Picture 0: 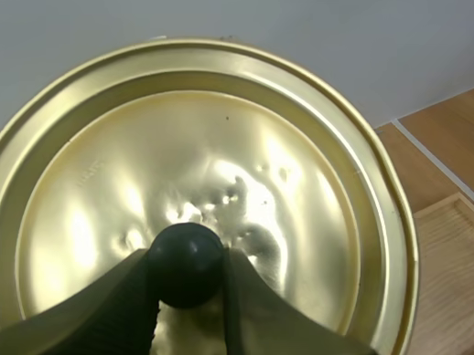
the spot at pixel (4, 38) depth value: 210 mm
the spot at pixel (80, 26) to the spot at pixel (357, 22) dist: 256 mm
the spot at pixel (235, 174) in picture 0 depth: 149 mm
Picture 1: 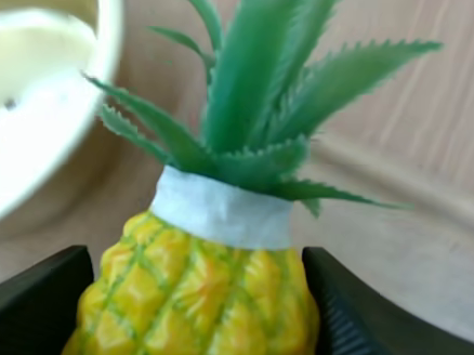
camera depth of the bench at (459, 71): 206 mm
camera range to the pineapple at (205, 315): 84 mm
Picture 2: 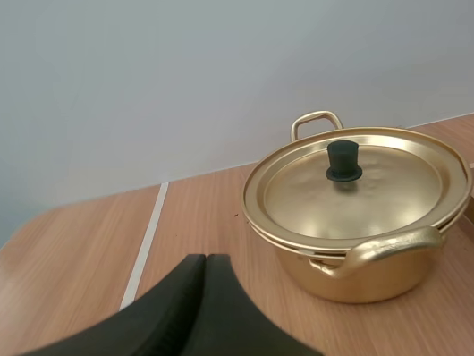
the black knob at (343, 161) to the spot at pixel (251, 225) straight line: 84 mm
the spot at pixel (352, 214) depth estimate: 235 mm
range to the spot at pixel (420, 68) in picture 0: 483 mm
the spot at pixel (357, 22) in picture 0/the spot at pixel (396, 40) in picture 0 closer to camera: the spot at pixel (357, 22) in picture 0
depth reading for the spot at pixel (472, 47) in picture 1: 209 mm
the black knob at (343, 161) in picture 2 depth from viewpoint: 258 mm
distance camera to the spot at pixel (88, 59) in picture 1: 222 mm
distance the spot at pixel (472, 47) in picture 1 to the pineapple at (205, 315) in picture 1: 201 mm
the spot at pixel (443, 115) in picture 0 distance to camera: 589 mm
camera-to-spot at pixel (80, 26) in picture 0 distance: 225 mm
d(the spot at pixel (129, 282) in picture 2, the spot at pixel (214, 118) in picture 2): 228 mm
